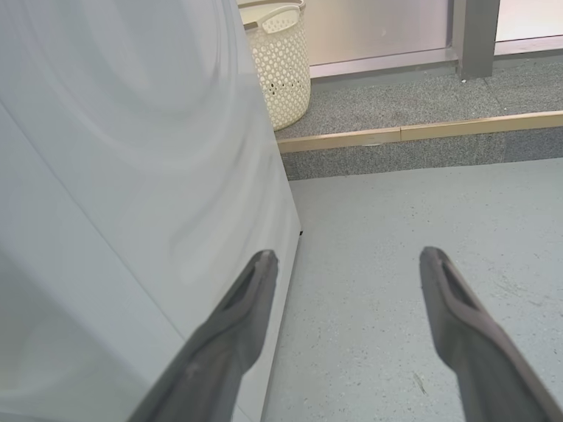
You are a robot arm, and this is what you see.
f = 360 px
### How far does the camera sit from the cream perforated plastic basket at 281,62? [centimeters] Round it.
75 cm

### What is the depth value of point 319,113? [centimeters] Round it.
88 cm

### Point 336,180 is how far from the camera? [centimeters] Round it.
87 cm

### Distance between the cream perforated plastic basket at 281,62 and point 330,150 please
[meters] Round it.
0.21 m

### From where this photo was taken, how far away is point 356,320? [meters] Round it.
0.58 m

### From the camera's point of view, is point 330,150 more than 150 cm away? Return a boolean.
false

